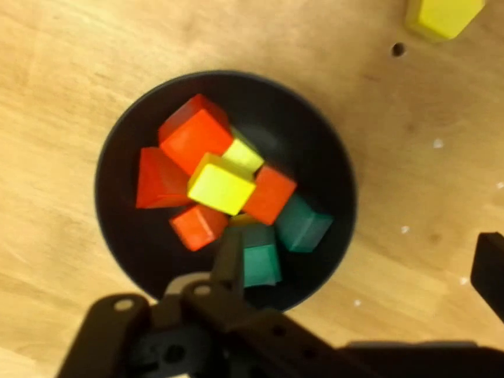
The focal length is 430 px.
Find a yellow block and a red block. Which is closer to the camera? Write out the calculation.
Yellow block: pixel (221, 183), depth ≈ 28.3 cm
Red block: pixel (200, 224), depth ≈ 31.3 cm
Compare the depths: 28.3 < 31.3
Closer: yellow block
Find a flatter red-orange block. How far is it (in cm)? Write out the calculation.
Location: (194, 135)
Edge pixels: (176, 111), (214, 154)
Span in pixels = √((214 - 176)² + (154 - 111)²) = 57 px
Physical span ≈ 3.8 cm
Distance from the camera = focal length × physical span / span in pixels = 430 × 3.8 / 57 = 28.7 cm
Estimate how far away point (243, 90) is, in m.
0.285
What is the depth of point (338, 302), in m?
0.376
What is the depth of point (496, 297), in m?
0.145
